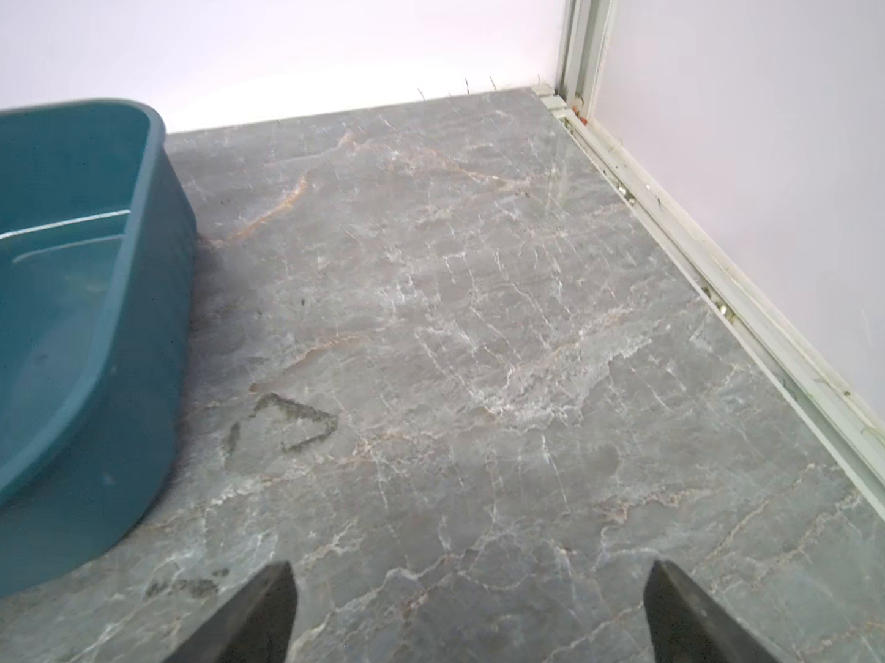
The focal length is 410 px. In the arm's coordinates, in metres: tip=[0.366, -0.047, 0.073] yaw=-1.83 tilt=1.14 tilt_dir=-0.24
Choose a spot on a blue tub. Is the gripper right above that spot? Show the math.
Blue tub: at (35, 224)
Spot straight below the gripper: (470, 625)
Gap right in the picture ~ -0.269 m
Gap up in the picture ~ 0.199 m
Picture right, in the arm's axes = (cos(yaw), sin(yaw)) = (cos(-1.83), sin(-1.83)) = (-0.256, -0.967)
Picture up, in the arm's axes = (-sin(yaw), cos(yaw)) = (0.967, -0.256)
Move = gap right * picture right + gap up * picture up = -0.269 * (-0.256, -0.967) + 0.199 * (0.967, -0.256) = (0.261, 0.209) m
Target = tip + move = (0.366, -0.047) + (0.261, 0.209) = (0.627, 0.162) m
Length of the move = sqrt(0.261**2 + 0.209**2) = 0.334 m
Lined up (within 0.02 m)? 0.334 >= 0.02, so no
